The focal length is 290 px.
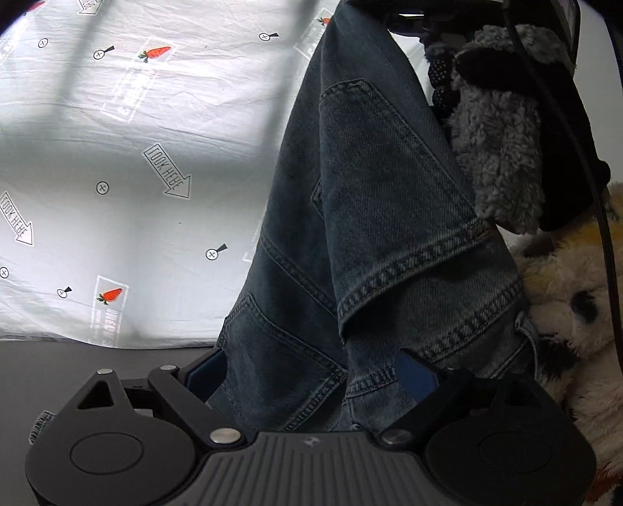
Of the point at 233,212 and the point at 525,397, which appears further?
the point at 233,212

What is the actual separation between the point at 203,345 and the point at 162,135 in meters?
0.55

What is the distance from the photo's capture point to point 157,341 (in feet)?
2.24

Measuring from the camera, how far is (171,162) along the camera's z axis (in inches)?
21.40

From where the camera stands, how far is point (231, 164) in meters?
0.60

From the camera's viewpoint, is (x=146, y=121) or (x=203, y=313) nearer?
(x=146, y=121)

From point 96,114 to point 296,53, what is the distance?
0.49 meters

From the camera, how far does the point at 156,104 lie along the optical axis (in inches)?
18.98

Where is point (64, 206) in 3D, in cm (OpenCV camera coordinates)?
(-54.6, -16.3, 45.8)

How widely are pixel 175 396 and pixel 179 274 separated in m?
0.62

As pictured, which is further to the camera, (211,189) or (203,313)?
(203,313)

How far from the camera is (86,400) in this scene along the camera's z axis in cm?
6.7

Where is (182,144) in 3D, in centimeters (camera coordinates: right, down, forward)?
(-27.6, -29.7, 54.1)

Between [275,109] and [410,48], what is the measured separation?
54.2cm

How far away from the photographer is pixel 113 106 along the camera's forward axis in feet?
1.43

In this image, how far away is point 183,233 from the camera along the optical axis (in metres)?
0.61

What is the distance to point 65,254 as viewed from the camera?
0.50 metres

